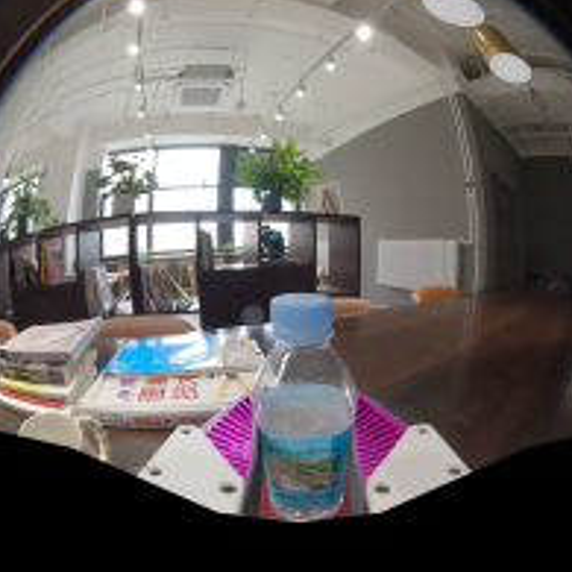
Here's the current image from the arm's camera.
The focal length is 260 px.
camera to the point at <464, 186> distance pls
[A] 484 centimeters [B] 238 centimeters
B
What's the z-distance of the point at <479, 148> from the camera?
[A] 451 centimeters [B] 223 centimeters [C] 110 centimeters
B
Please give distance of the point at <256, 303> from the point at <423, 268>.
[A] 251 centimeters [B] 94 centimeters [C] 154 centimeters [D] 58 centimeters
A
